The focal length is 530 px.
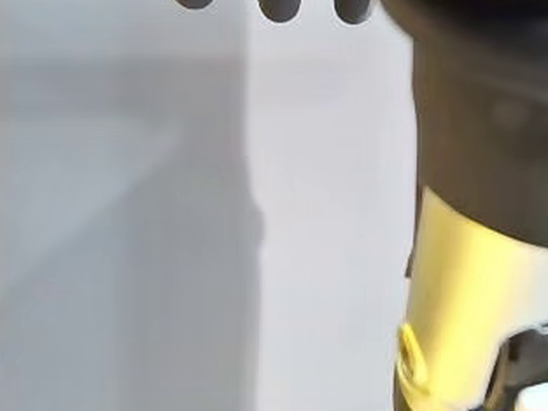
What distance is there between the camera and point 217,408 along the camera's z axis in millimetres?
574

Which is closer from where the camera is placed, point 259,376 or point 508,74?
point 508,74

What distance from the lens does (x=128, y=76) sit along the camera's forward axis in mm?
604

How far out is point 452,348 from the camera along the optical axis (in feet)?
0.302

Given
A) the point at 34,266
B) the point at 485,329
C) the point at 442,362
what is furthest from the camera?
the point at 34,266

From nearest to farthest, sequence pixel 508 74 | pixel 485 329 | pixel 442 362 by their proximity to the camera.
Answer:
pixel 508 74
pixel 485 329
pixel 442 362

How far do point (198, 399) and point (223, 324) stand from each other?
2.89 inches

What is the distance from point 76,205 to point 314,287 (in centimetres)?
26.4

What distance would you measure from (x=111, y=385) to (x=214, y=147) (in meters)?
0.256

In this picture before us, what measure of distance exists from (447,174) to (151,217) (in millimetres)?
534

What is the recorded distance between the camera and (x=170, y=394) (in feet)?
1.860

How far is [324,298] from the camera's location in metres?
0.610

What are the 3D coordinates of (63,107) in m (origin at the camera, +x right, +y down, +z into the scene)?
(-0.218, -0.106, 0.585)

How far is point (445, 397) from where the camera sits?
0.146 meters

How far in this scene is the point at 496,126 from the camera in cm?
6.1

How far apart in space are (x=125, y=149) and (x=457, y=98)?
0.561m

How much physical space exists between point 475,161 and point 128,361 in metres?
0.545

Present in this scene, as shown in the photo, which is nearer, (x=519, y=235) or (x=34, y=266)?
(x=519, y=235)

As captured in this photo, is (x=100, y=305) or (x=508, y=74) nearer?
(x=508, y=74)

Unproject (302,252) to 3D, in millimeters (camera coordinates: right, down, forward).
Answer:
(34, 52, 612)

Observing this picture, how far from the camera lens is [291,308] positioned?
601 mm

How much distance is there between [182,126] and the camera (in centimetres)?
60.7

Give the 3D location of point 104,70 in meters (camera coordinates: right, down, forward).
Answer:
(-0.184, -0.150, 0.599)
